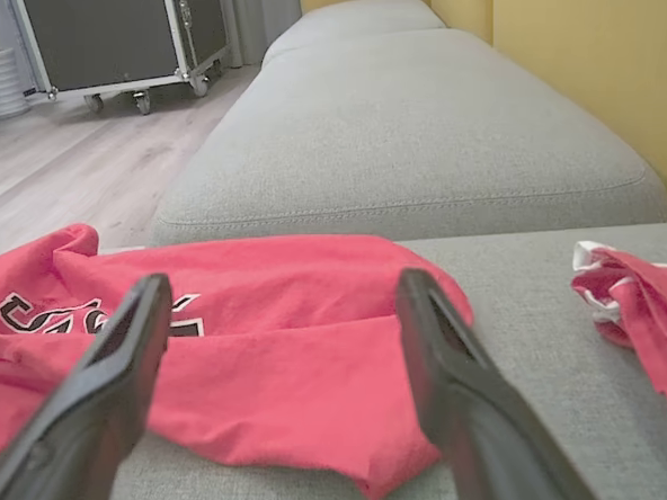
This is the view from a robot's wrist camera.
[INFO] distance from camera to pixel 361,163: 614 millimetres
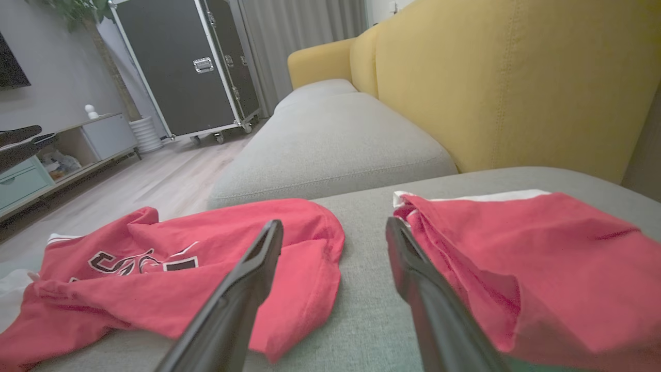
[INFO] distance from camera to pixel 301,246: 223 millimetres
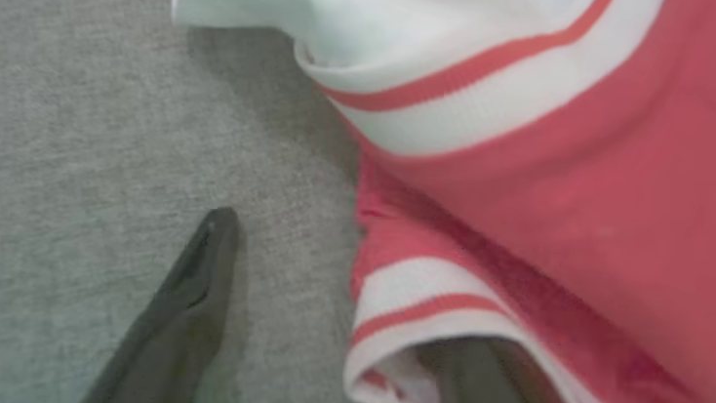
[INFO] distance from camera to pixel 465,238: 93 millimetres
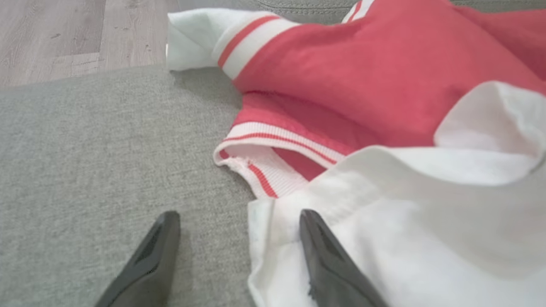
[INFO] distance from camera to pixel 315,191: 111 millimetres
